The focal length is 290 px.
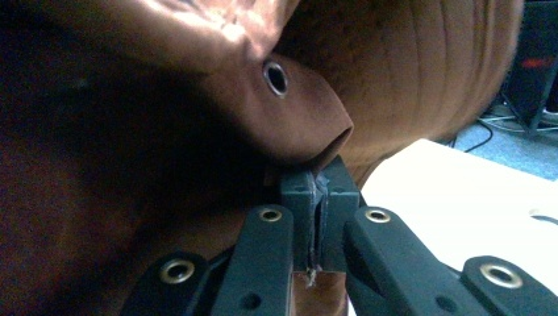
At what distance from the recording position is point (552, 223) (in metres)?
0.372

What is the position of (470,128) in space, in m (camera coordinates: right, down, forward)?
(1.208, -0.185, 1.788)

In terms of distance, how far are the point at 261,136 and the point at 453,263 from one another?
14.43 inches

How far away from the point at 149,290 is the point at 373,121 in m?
0.134

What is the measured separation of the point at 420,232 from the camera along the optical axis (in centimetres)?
39.3

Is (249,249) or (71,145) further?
(71,145)

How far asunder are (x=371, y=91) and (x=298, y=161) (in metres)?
0.074

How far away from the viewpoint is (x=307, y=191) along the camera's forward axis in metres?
0.081

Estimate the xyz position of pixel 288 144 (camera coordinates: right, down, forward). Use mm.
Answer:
(3, -4, 85)

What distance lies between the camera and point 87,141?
9.0cm

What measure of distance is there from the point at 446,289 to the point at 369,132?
0.116m

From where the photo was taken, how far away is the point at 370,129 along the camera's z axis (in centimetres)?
15.8

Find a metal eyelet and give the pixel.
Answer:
(277, 78)

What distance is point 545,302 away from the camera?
5.0 centimetres

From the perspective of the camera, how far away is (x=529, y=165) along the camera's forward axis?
138.7 centimetres

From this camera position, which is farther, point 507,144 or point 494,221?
point 507,144

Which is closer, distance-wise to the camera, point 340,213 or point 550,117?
point 340,213

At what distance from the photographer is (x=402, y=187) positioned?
0.481m
